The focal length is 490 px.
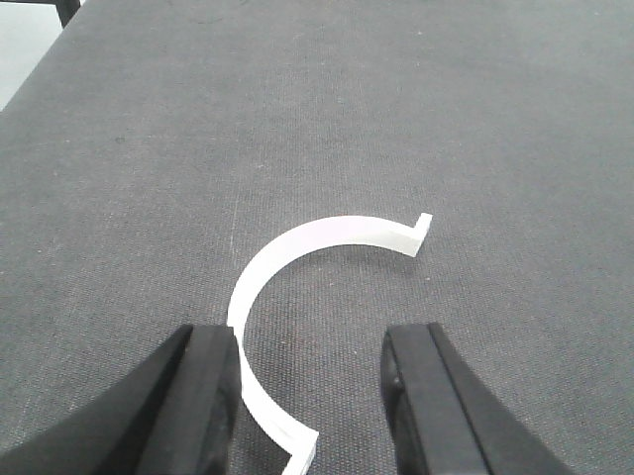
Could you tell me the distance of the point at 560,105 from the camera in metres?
0.495

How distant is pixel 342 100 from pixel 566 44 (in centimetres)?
30.3

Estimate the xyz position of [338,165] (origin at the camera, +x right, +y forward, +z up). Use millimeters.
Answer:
(30, 420, 42)

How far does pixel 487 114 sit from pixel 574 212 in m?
0.138

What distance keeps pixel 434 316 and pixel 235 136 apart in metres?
0.238

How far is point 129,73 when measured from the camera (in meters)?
0.520

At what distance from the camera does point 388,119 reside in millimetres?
470

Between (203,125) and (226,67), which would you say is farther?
(226,67)

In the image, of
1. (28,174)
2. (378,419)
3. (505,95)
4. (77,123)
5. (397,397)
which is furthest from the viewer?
(505,95)

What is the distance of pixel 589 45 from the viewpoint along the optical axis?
0.589 m

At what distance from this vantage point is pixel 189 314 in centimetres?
31.4

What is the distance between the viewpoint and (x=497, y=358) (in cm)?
29.6

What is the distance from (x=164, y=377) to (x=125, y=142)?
1.278 feet

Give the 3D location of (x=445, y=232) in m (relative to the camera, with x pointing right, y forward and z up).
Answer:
(0.107, 0.368, -0.013)

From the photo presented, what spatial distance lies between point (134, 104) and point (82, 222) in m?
0.158

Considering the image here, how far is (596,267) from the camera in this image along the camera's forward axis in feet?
1.142

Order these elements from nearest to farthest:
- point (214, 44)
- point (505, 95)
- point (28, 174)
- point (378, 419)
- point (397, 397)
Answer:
1. point (397, 397)
2. point (378, 419)
3. point (28, 174)
4. point (505, 95)
5. point (214, 44)

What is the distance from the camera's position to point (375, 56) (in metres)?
0.554

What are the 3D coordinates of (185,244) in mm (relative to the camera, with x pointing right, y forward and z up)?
(-84, 355, -22)

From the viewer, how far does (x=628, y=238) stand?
14.50 inches

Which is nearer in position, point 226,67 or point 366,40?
point 226,67

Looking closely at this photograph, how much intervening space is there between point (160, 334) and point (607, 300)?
29.1 centimetres

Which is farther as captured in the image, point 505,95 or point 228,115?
point 505,95
